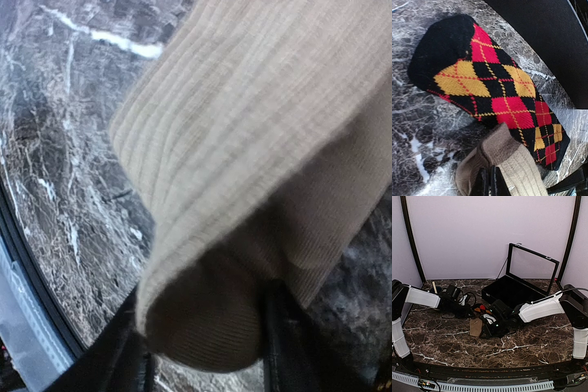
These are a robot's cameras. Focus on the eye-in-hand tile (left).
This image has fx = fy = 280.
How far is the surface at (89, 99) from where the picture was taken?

approx. 6.2 inches

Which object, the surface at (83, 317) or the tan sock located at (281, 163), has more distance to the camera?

the surface at (83, 317)

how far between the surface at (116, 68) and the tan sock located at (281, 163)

approx. 4.4 inches

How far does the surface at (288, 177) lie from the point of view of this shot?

approx. 3.2 inches

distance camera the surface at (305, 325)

approx. 2.5 inches

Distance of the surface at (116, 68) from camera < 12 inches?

yes

